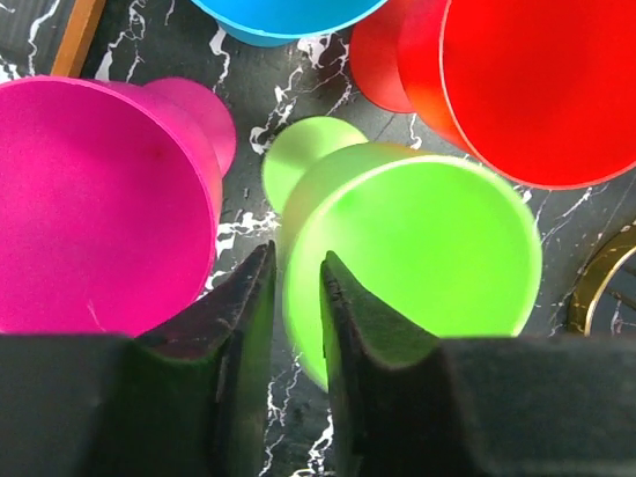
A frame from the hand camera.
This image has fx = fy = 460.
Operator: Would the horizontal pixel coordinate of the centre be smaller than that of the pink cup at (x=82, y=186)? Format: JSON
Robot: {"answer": "no"}
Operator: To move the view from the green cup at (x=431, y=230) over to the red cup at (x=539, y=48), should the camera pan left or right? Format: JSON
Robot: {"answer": "right"}
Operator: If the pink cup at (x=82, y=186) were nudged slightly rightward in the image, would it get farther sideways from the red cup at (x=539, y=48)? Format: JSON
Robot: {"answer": "no"}
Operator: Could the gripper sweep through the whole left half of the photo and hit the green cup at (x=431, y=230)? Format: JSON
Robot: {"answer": "no"}
